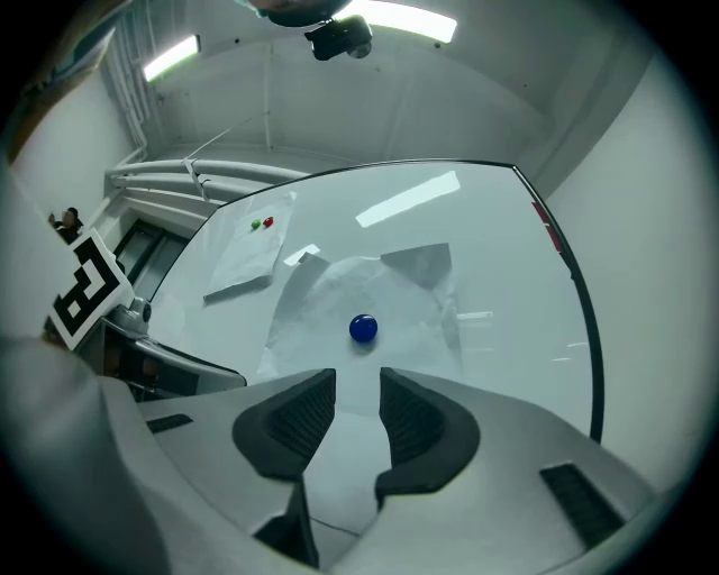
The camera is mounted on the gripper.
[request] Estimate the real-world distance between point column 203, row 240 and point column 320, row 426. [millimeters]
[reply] 794 mm.
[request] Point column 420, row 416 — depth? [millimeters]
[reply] 62 mm.
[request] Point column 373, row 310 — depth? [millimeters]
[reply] 187 mm.
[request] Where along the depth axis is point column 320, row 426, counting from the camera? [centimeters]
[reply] 8.4 cm.
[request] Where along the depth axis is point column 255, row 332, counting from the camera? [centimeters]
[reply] 21.0 cm.
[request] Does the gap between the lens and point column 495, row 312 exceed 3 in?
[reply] Yes.
